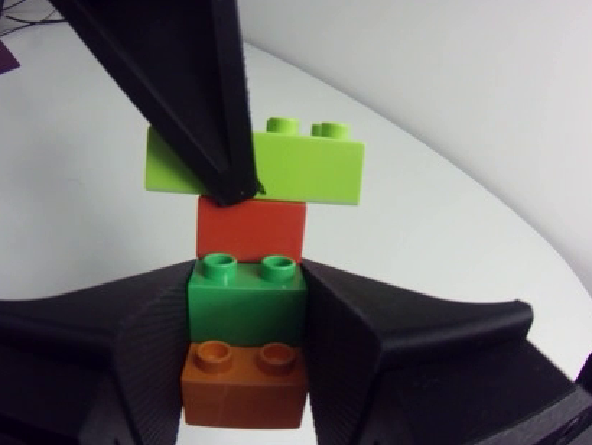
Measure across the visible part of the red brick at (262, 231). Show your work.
True size ≈ 3.1 cm
Opposite edges: (196, 228), (303, 234)
Size in the image = √((303 - 196)² + (234 - 228)²) = 107 px
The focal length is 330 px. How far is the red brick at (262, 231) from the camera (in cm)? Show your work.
Distance = focal length · true size / size in the image = 330 · 3.1 / 107 = 9.6 cm
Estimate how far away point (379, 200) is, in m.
0.429
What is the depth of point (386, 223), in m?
0.397
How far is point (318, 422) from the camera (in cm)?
6.7
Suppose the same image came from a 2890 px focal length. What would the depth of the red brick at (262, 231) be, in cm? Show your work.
Distance = focal length · true size / size in the image = 2890 · 3.1 / 107 = 83.7 cm
